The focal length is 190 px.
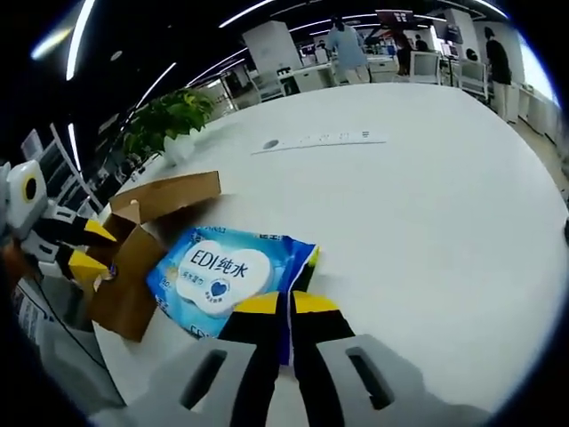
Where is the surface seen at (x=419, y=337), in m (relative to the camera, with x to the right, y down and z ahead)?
(0.105, 0.100, 0.092)

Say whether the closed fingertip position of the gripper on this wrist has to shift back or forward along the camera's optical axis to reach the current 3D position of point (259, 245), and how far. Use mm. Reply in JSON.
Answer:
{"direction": "forward", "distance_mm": 43}

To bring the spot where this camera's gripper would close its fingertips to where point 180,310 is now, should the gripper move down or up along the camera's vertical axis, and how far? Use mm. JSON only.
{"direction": "down", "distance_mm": 40}

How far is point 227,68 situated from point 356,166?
6.307 meters

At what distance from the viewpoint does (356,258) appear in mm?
166

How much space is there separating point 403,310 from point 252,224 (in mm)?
204

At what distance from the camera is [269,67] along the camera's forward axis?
423.3cm

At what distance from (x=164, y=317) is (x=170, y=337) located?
35 mm

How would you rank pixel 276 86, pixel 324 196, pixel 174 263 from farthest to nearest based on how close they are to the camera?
1. pixel 276 86
2. pixel 324 196
3. pixel 174 263

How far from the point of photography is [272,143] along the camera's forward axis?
42.0cm

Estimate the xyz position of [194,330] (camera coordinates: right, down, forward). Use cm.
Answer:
(-7.6, 10.1, 12.0)

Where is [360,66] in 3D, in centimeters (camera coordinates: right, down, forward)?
(97.5, -187.0, 175.7)

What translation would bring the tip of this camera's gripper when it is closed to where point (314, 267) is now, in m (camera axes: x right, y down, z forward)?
(0.016, -0.001, 0.043)

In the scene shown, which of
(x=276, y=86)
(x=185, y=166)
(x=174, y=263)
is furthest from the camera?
(x=276, y=86)

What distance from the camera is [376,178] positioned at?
0.228 meters

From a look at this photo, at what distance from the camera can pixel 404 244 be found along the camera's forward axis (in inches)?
6.06

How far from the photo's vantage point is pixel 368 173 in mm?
240

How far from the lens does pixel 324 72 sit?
2414 mm

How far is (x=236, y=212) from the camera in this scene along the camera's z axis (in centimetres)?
28.0

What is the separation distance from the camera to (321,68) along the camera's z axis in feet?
7.487

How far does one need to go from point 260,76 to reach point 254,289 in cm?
355.3

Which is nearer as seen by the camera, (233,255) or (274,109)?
(233,255)

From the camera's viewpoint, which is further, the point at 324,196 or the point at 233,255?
the point at 324,196

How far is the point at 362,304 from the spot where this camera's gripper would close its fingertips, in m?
0.058

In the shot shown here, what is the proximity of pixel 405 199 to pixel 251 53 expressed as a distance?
604.2 cm

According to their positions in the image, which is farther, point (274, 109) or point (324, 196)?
point (274, 109)

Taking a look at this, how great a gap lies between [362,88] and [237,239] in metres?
0.746
